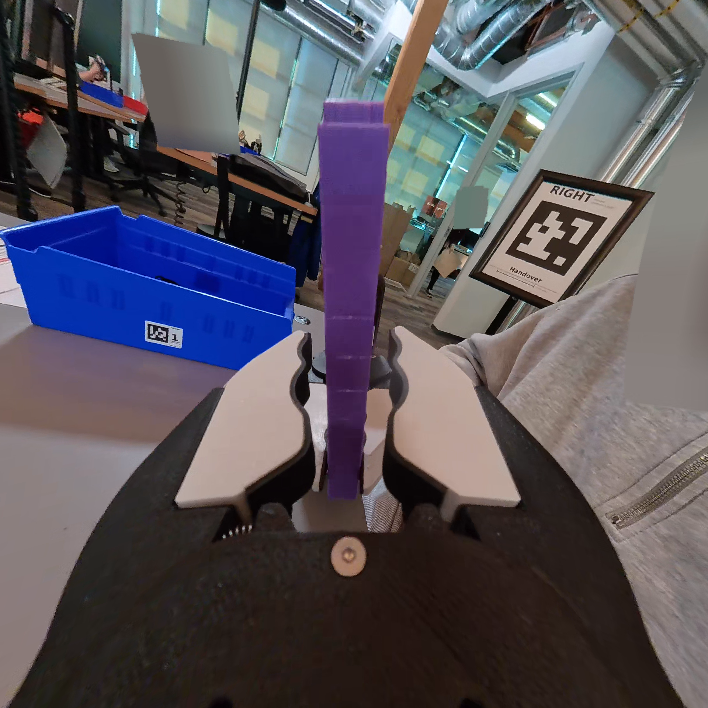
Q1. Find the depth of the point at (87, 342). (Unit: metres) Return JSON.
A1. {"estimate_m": 0.34}

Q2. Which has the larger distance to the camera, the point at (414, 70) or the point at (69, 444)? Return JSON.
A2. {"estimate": "point at (414, 70)"}

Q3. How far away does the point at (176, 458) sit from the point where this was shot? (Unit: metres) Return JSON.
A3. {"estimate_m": 0.07}

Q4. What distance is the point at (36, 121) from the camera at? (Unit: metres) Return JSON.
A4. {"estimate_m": 2.88}

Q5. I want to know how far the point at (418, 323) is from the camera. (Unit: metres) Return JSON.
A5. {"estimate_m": 3.40}

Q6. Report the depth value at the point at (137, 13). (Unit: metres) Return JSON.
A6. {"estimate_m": 4.60}

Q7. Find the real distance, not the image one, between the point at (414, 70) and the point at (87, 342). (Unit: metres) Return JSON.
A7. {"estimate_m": 2.95}

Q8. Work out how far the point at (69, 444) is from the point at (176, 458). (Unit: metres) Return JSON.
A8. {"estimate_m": 0.27}

